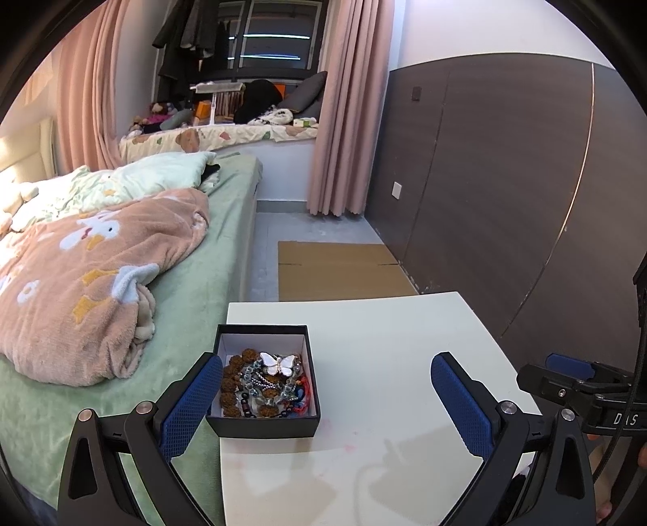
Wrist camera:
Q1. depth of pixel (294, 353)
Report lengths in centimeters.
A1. 30.2

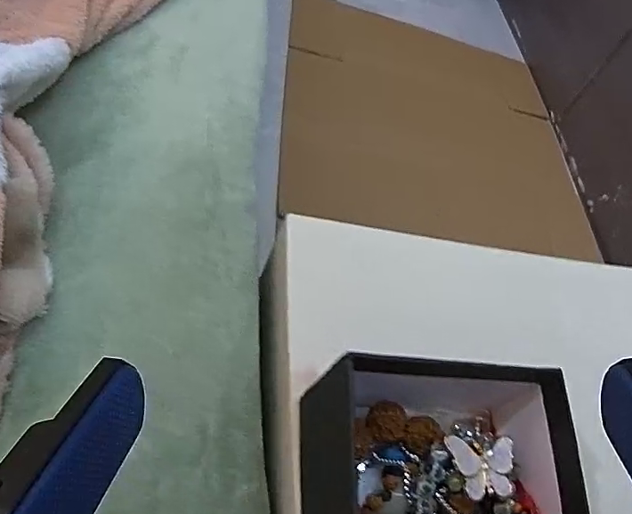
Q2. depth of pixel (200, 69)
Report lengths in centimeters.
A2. 34.1

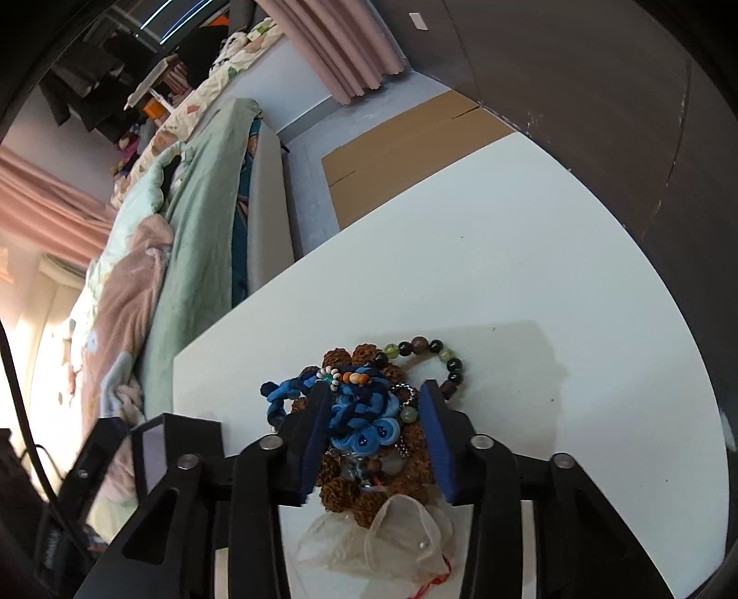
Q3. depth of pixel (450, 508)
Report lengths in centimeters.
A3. 11.8

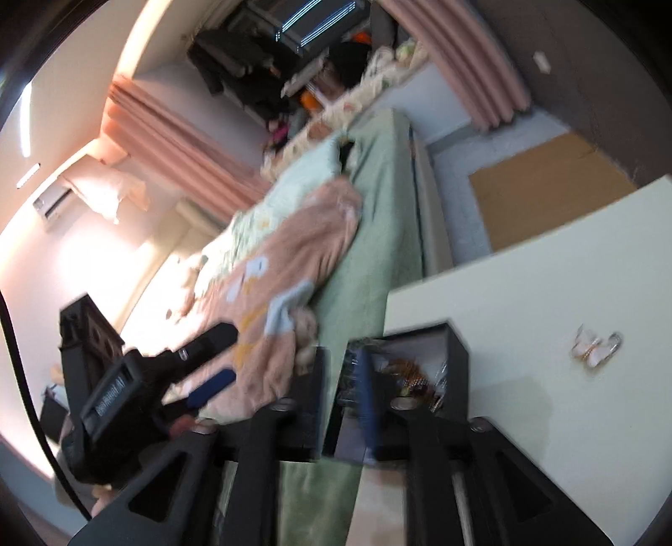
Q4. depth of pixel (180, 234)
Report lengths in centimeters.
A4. 199.3

